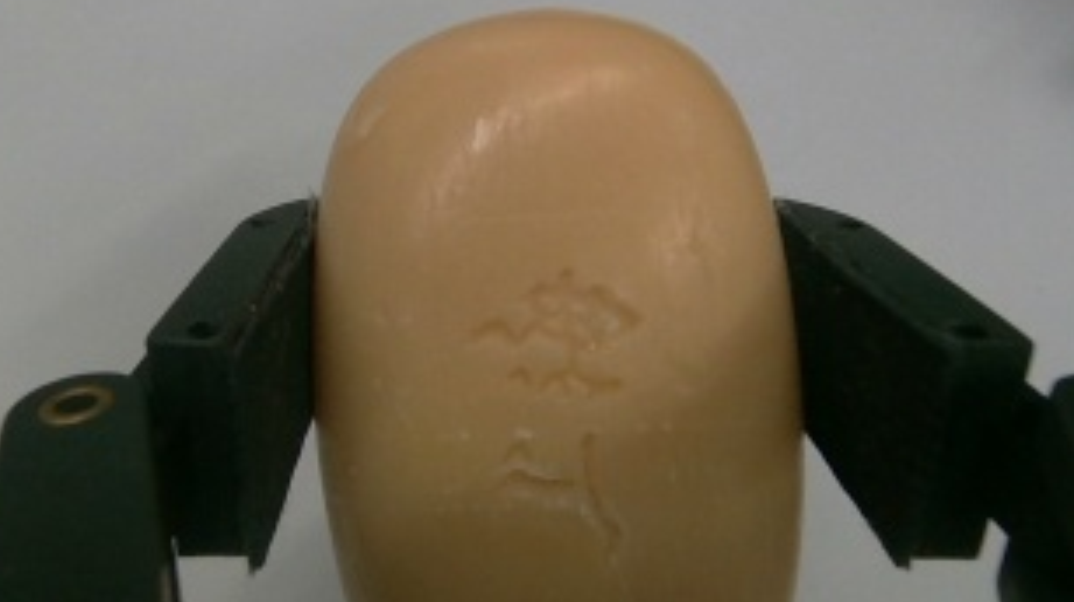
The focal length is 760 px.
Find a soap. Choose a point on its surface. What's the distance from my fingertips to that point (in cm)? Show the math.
Where the fingertips would meet: at (530, 260), depth ≈ 11.4 cm
Soap: at (561, 372), depth ≈ 7.5 cm
Ahead = object depth − fingertip depth = 7.5 − 11.4 = -3.9 cm
Right of the fingertips ≈ 0.0 cm
Down from the fingertips ≈ 0.9 cm
Straight-line distance = √(ahead² + right² + down²) = √((-3.9)² + 0.0² + 0.9²) = 4.0 cm
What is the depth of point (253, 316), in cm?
7.3
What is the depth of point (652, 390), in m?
0.075
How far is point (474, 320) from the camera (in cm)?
7.6
